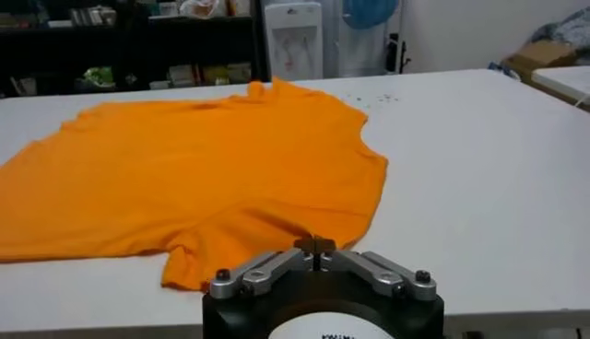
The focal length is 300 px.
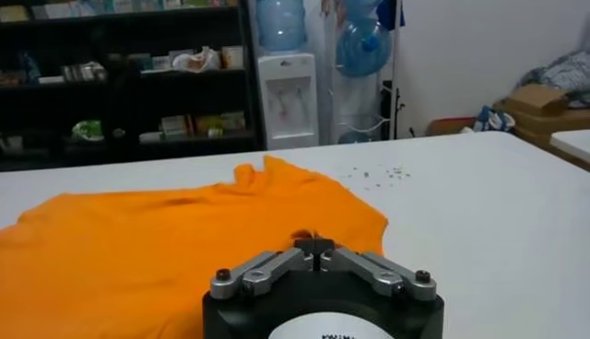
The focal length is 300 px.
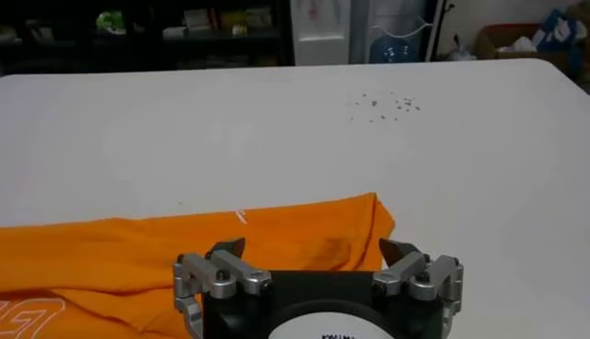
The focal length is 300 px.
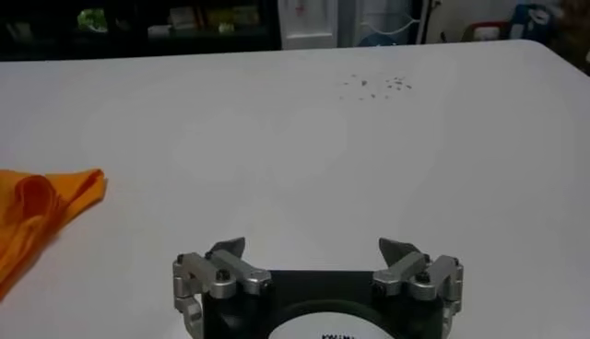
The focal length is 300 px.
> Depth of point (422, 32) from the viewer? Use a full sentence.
Relative to the camera, point (422, 32) sits at a depth of 163.0 cm.
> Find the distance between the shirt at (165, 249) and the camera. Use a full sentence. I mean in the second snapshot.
The shirt at (165, 249) sits 38.0 cm from the camera.
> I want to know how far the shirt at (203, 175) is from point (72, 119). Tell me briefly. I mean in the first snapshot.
Straight-line distance, the shirt at (203, 175) to point (72, 119): 39.5 cm.
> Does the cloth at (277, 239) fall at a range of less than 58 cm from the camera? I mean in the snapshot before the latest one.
yes
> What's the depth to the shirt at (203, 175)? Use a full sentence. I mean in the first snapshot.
The distance between the lens and the shirt at (203, 175) is 38.2 cm.
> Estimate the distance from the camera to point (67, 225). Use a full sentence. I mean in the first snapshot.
From where the picture was taken, point (67, 225) is about 31.4 cm away.
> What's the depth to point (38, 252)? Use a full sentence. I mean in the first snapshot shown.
Seen from the camera, point (38, 252) lies at a depth of 28.2 cm.
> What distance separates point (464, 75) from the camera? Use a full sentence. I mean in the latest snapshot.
The camera's distance to point (464, 75) comes out to 48.5 cm.
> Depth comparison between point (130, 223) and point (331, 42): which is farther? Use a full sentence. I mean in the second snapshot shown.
Of point (130, 223) and point (331, 42), the one with the larger depth is point (331, 42).
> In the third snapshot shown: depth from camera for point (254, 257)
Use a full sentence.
Relative to the camera, point (254, 257) sits at a depth of 31.3 cm.
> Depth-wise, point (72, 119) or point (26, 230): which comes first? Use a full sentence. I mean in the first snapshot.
Checking point (72, 119) against point (26, 230), the one with less depth is point (26, 230).
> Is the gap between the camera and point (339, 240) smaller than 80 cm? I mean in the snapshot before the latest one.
yes
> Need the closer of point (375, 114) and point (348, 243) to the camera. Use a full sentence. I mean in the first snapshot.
Of point (348, 243) and point (375, 114), the one nearer the lens is point (348, 243).
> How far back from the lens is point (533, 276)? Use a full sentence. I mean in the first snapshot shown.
The camera sees point (533, 276) at a depth of 23.3 cm.
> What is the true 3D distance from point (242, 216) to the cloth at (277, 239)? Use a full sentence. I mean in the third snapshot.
Point (242, 216) and the cloth at (277, 239) are 5.4 cm apart.
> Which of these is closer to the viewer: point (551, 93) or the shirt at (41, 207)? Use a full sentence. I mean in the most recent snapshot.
Weighing point (551, 93) against the shirt at (41, 207) for camera distance, the nearer is the shirt at (41, 207).
